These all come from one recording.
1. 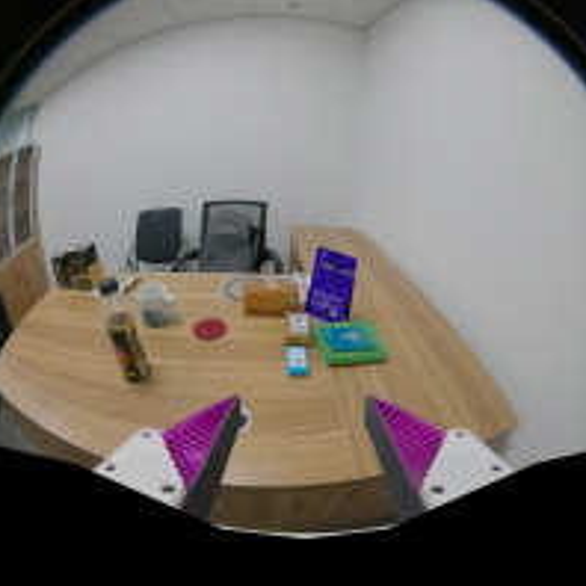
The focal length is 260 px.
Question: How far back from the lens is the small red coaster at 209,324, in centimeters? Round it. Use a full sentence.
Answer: The scene depth at the small red coaster at 209,324 is 67 cm.

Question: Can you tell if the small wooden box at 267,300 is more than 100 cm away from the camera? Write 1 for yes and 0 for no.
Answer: 0

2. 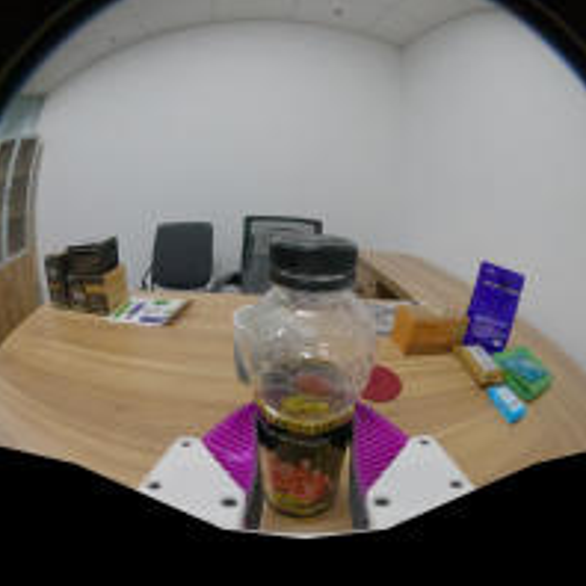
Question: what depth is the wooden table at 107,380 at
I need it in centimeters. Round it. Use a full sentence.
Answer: The distance between the lens and the wooden table at 107,380 is 30 cm.

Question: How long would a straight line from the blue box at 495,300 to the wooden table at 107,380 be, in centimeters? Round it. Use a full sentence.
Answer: The segment joining the blue box at 495,300 and the wooden table at 107,380 has a length of 75 cm.

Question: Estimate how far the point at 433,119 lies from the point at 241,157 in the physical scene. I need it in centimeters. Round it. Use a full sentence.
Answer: As the crow flies, the point at 241,157 to the point at 433,119 is 126 cm.

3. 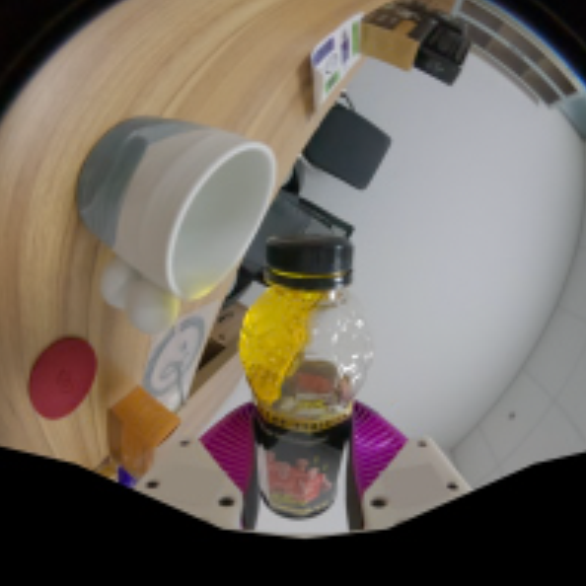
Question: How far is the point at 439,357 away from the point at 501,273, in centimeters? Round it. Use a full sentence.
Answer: The estimated distance from the point at 501,273 to the point at 439,357 is 72 cm.

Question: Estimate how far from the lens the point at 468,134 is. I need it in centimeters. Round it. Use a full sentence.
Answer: In camera coordinates, the point at 468,134 has a depth of 113 cm.

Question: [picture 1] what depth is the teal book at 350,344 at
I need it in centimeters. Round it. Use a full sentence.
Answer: The estimated depth of the teal book at 350,344 from the camera is 59 cm.

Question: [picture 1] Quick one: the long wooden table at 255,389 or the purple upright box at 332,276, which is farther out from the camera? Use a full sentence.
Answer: Out of the purple upright box at 332,276 and the long wooden table at 255,389, the one further from the camera is the purple upright box.

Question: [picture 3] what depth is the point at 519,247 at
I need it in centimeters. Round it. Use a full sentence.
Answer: Measured from the camera, the point at 519,247 is 122 cm away.

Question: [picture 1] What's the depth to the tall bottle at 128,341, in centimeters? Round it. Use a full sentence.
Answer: The distance between the lens and the tall bottle at 128,341 is 43 cm.

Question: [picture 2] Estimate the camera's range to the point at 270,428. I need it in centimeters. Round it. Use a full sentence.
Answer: Along the camera's viewing axis, the point at 270,428 is 11 cm out.

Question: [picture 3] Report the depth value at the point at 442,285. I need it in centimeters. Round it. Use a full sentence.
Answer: Measured from the camera, the point at 442,285 is 140 cm away.

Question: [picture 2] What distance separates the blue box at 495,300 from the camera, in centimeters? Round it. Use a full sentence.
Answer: Looking through the camera, the blue box at 495,300 is about 44 cm away.

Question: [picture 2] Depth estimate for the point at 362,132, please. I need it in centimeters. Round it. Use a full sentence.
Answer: The estimated depth of the point at 362,132 from the camera is 150 cm.

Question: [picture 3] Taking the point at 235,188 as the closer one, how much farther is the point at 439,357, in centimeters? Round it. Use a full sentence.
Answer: The distance from the camera to the point at 439,357 minus the distance to the point at 235,188 comes out to 134 cm.

